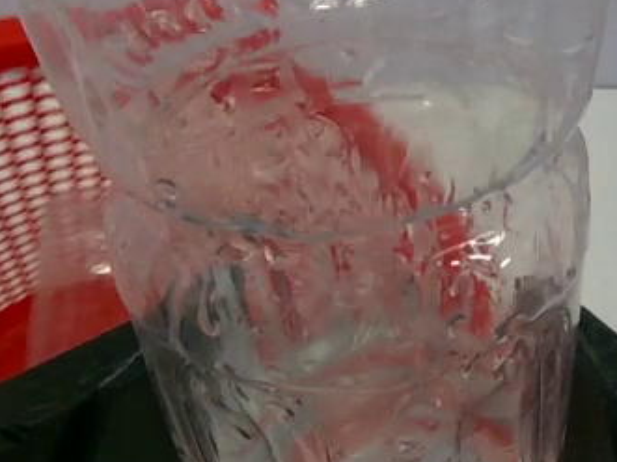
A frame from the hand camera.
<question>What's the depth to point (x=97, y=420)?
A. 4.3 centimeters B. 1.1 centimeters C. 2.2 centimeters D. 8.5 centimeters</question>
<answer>D. 8.5 centimeters</answer>
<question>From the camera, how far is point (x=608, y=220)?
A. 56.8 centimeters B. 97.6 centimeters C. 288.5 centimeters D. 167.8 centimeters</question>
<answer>A. 56.8 centimeters</answer>
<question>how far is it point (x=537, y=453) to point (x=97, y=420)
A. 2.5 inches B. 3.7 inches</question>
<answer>A. 2.5 inches</answer>
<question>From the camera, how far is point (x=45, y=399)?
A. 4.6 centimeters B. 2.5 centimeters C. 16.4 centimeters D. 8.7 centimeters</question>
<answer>D. 8.7 centimeters</answer>
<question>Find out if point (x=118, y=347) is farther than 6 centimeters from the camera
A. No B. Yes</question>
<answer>B. Yes</answer>
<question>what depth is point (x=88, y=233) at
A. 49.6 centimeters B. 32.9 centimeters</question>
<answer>B. 32.9 centimeters</answer>
